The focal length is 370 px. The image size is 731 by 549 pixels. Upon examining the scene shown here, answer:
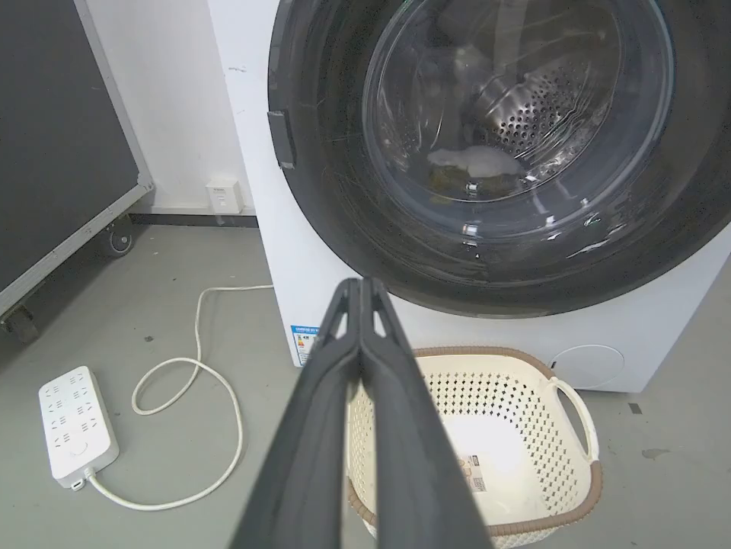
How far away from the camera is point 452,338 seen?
60.5 centimetres

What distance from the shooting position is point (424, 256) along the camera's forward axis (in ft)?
1.548

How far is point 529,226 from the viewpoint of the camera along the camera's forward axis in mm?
459

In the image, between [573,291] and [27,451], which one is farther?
[27,451]

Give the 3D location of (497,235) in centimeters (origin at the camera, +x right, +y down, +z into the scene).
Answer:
(16.6, -4.9, 47.2)

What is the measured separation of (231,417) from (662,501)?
2.267 feet

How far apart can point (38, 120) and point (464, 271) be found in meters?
0.956

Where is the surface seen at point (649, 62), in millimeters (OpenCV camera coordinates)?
(274, -204, 343)

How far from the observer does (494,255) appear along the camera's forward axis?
18.14 inches

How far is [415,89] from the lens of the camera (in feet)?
1.357

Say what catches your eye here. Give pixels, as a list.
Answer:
- glass bowl (516, 113)

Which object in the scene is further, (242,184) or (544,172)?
(242,184)

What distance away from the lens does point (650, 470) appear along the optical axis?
1.837ft

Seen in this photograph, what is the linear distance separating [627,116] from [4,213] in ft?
3.481

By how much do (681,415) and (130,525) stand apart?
901 millimetres

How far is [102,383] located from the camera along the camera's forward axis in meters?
0.755

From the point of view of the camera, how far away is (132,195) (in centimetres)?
109.2

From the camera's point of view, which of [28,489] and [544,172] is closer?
[544,172]
